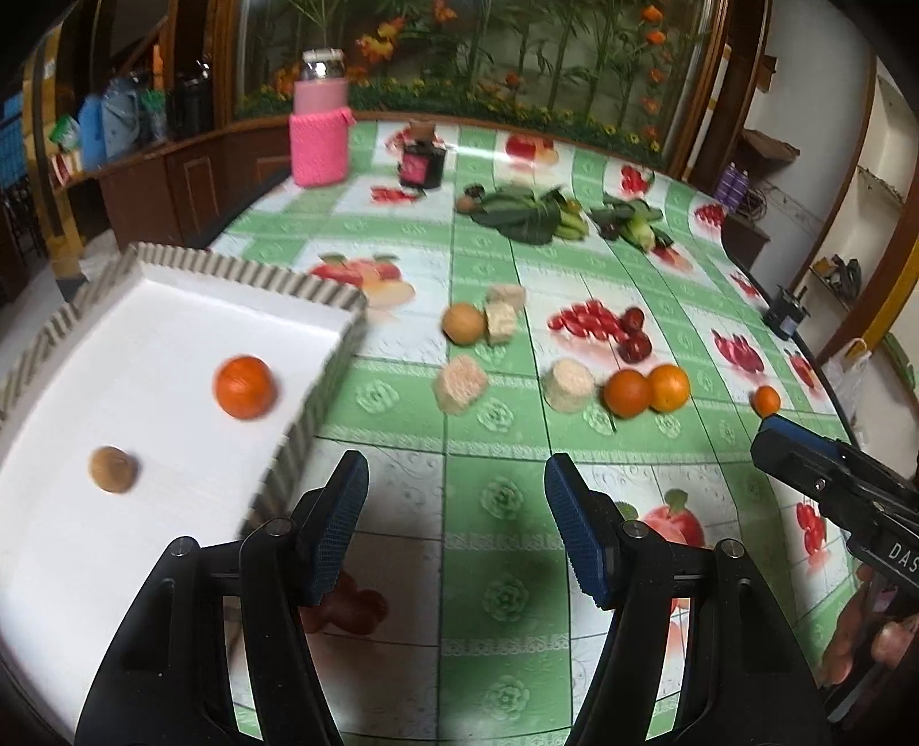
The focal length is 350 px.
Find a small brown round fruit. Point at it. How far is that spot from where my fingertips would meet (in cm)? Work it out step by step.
Where the fingertips would meet: at (454, 467), depth ≈ 13.1 cm
Small brown round fruit: at (464, 322), depth ≈ 21.8 cm
Forward = object depth − fingertip depth = 21.8 − 13.1 = 8.7 cm
Right of the fingertips ≈ 0.6 cm
Down from the fingertips ≈ -6.7 cm
Distance = √(forward² + right² + down²) = √(8.7² + 0.6² + (-6.7)²) = 11.0 cm
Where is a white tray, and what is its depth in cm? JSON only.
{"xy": [212, 472], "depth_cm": 13.9}
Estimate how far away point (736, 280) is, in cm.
45.3
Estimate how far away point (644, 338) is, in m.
0.24
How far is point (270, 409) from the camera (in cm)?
17.0
